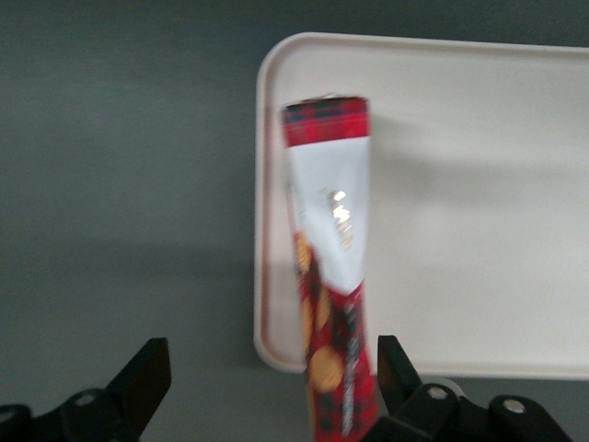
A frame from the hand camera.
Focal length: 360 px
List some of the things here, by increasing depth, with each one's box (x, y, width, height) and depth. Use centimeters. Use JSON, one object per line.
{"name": "red plaid cookie package", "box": [282, 96, 96, 346], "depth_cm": 17.1}
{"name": "white plastic tray", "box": [255, 33, 334, 346], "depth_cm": 28.8}

